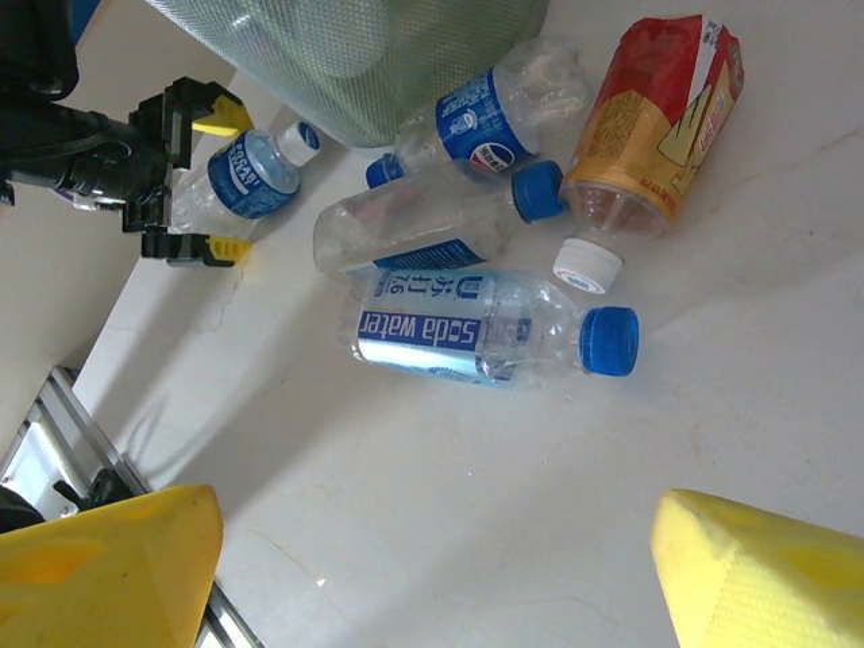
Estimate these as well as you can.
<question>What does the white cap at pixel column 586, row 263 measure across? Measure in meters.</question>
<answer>0.029 m</answer>
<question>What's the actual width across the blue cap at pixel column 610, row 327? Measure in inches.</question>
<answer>1.1 in</answer>
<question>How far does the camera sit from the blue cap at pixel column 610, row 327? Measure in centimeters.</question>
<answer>23.6 cm</answer>
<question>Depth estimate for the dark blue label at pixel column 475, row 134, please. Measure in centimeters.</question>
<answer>30.9 cm</answer>
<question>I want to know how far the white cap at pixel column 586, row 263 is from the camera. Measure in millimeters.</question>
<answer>256 mm</answer>
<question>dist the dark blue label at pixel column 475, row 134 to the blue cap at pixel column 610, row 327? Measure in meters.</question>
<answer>0.144 m</answer>
